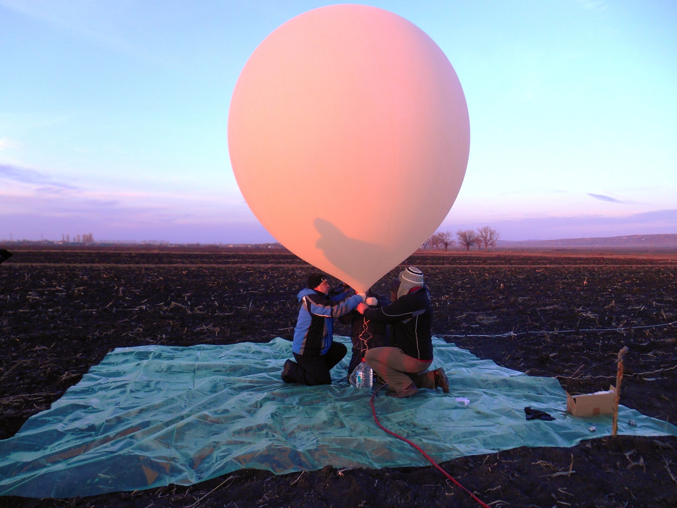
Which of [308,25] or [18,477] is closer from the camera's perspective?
[18,477]

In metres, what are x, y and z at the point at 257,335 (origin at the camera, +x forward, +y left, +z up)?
(7.12, 1.46, -1.48)

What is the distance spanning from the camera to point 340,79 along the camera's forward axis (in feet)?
11.7

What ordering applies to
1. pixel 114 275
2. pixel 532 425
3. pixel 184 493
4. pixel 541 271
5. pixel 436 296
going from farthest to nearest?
pixel 541 271
pixel 114 275
pixel 436 296
pixel 532 425
pixel 184 493

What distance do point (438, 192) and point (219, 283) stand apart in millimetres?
11747

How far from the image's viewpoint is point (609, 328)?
735cm

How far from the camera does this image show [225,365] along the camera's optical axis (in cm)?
517

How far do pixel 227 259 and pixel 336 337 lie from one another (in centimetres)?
2872

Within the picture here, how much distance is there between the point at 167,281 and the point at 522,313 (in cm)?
1250

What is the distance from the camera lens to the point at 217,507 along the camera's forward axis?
254cm

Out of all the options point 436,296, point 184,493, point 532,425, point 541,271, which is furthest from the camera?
point 541,271

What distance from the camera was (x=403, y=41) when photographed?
384cm

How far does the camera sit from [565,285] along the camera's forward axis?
14.7 meters

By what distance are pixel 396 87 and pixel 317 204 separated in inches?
51.3

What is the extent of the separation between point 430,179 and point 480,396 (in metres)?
2.38

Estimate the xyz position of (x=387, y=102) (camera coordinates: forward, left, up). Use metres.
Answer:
(3.56, -0.44, 1.38)

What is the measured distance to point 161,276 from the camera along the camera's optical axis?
17.0 meters

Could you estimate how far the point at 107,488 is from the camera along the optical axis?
107 inches

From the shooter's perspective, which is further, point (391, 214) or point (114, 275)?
point (114, 275)

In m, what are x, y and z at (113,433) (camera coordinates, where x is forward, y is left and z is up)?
(3.34, 1.91, -1.53)

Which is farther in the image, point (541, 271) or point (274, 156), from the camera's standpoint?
point (541, 271)

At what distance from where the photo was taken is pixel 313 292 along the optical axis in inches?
178

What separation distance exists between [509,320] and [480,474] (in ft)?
19.7
